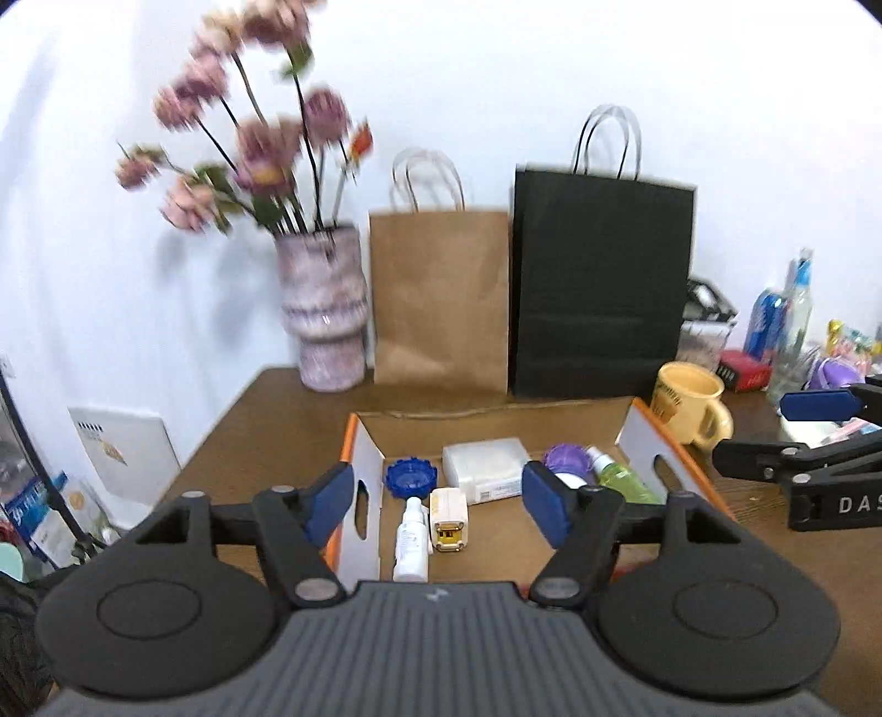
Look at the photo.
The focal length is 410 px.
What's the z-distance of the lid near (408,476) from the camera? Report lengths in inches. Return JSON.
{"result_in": 16.4}
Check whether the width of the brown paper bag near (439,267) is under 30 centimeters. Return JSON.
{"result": true}
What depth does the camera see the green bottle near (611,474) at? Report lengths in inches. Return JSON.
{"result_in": 15.8}
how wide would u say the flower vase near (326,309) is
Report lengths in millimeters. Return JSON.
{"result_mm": 127}
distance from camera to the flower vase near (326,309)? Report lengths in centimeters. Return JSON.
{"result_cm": 55.3}
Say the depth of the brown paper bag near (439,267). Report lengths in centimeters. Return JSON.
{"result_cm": 57.9}
